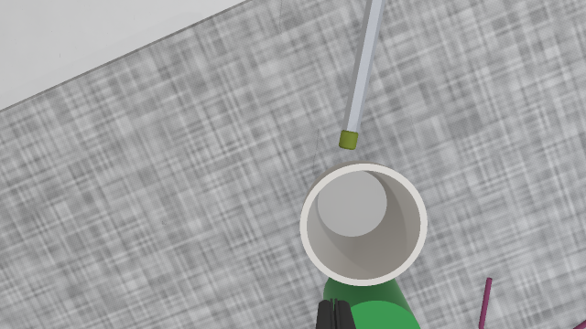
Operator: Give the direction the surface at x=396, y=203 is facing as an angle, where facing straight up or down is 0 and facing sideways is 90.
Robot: 77°
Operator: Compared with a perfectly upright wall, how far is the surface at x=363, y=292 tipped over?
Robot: 0°
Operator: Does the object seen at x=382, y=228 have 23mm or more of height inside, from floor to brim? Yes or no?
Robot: yes
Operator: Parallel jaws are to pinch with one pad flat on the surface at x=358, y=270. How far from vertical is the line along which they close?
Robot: 87°
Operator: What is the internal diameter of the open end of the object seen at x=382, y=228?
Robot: 53mm
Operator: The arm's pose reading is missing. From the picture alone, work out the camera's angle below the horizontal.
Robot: 81°
